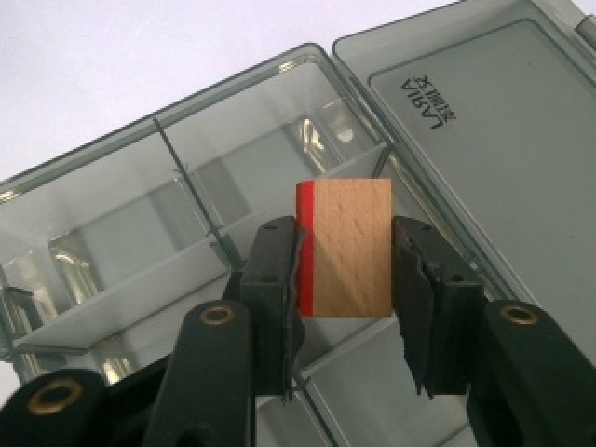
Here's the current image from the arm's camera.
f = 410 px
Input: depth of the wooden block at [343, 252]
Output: about 9.1 cm
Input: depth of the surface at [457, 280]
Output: about 7.3 cm
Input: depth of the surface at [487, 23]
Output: about 19.1 cm
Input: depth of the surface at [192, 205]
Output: about 16.9 cm
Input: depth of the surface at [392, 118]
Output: about 16.4 cm
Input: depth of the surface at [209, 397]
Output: about 5.2 cm
